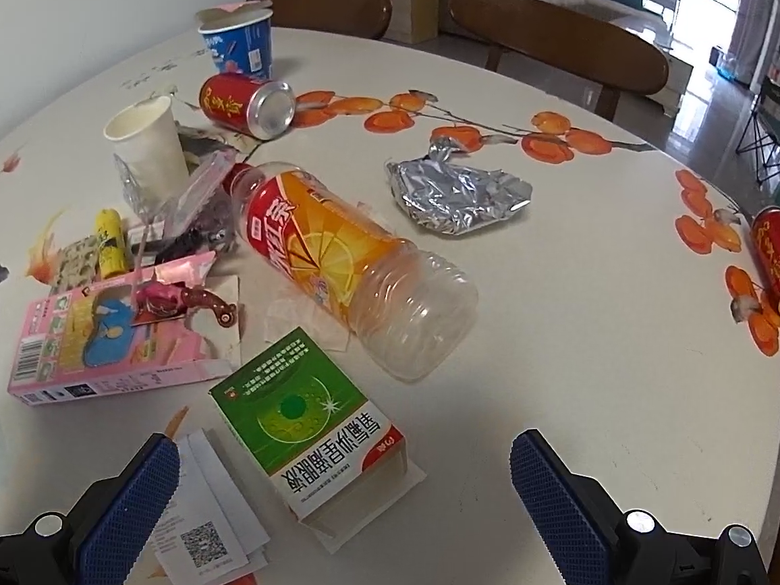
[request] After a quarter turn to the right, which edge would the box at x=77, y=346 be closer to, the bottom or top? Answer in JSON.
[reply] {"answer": "top"}
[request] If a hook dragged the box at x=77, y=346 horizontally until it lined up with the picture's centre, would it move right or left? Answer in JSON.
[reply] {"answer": "right"}
